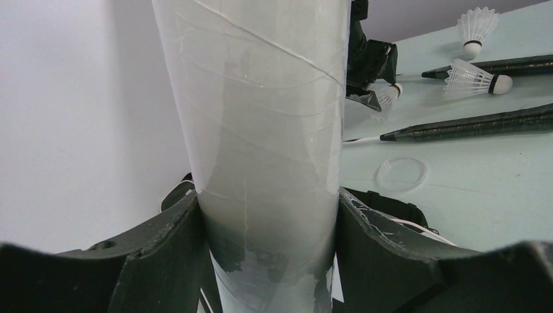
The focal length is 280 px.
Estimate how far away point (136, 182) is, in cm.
65.6
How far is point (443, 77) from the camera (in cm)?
47.9
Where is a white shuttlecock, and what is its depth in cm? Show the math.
Pixel: (477, 23)
Endpoints: (458, 19), (486, 37)
Apparent size = sqrt((486 - 458)^2 + (37 - 19)^2) = 33 px
True size: about 6.1 cm
Depth = focal length * true size / apparent size = 280 * 6.1 / 33 = 51.8 cm
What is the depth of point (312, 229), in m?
0.106
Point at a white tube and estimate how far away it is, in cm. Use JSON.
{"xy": [256, 52], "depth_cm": 7.3}
